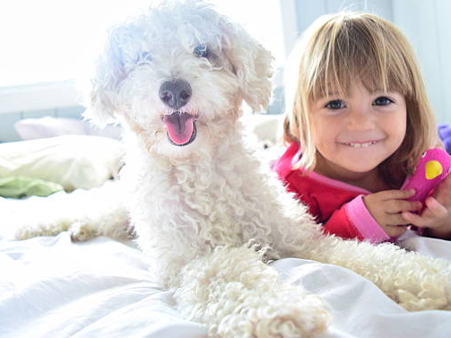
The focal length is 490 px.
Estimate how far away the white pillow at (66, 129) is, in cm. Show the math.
Endpoints: (14, 128), (118, 128)
True span ≈ 24.3 cm
Span in pixels = 118 - 14 = 104 px
Depth = focal length · true span / span in pixels = 490 · 24.3 / 104 = 114.5 cm
